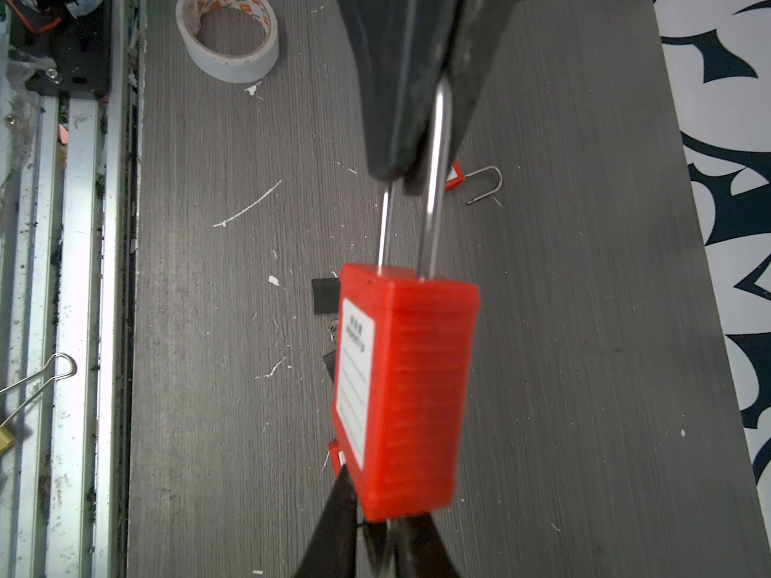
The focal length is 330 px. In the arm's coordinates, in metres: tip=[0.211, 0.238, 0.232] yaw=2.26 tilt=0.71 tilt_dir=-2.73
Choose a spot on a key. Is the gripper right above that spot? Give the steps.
Key: at (390, 547)
Where the gripper would land: (374, 478)
Error right in the image ≈ -0.002 m
Error up in the image ≈ -0.007 m
Image right, in the arm's axes = (cos(yaw), sin(yaw)) = (cos(2.26), sin(2.26)) = (-0.636, 0.772)
Image up, in the arm's axes = (-sin(yaw), cos(yaw)) = (-0.772, -0.636)
Move = error right × image right + error up × image up = -0.002 × (-0.636, 0.772) + (-0.007) × (-0.772, -0.636) = (0.007, 0.003) m
New position = tip + move = (0.211, 0.238) + (0.007, 0.003) = (0.218, 0.241) m
Length of the move = √(0.007² + 0.003²) = 0.008 m
Lined up (within 0.02 m)? 0.008 < 0.02, so yes
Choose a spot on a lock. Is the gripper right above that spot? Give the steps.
Lock: at (417, 392)
Where the gripper would land: (374, 478)
Error right in the image ≈ -0.002 m
Error up in the image ≈ 0.025 m
Image right, in the arm's axes = (cos(yaw), sin(yaw)) = (cos(2.26), sin(2.26)) = (-0.636, 0.772)
Image up, in the arm's axes = (-sin(yaw), cos(yaw)) = (-0.772, -0.636)
Move = error right × image right + error up × image up = -0.002 × (-0.636, 0.772) + 0.025 × (-0.772, -0.636) = (-0.018, -0.017) m
New position = tip + move = (0.211, 0.238) + (-0.018, -0.017) = (0.193, 0.221) m
Length of the move = √((-0.018)² + (-0.017)²) = 0.025 m
Lined up (within 0.02 m)? 0.025 ≥ 0.02, so no
